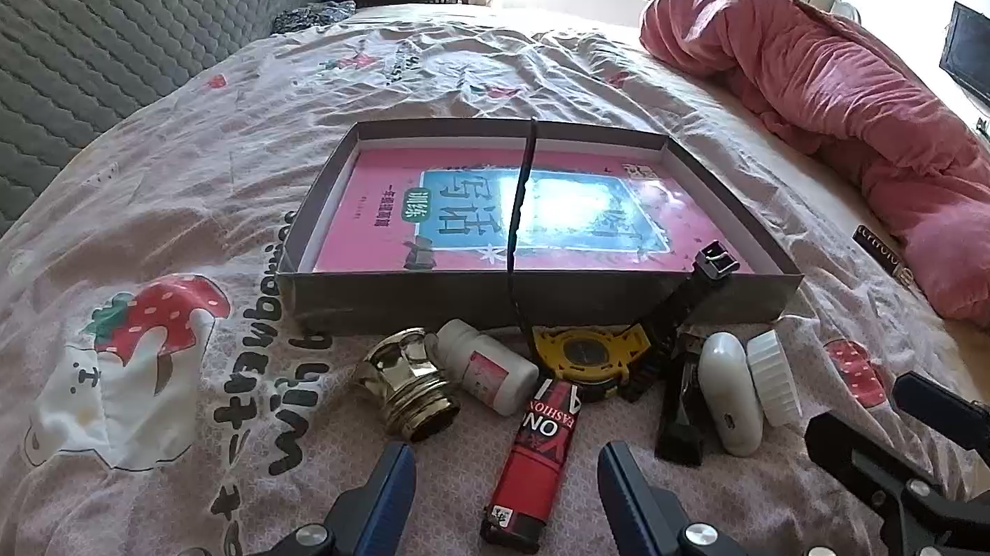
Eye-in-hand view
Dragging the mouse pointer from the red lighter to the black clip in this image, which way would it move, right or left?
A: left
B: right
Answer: B
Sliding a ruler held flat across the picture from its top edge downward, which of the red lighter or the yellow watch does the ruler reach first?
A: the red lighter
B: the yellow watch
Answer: B
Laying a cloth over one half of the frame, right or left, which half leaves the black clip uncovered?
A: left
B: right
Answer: A
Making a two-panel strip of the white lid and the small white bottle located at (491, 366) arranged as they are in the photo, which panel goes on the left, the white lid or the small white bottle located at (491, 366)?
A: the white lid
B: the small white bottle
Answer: B
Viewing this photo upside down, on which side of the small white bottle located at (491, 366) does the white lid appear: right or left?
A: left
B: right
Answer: A
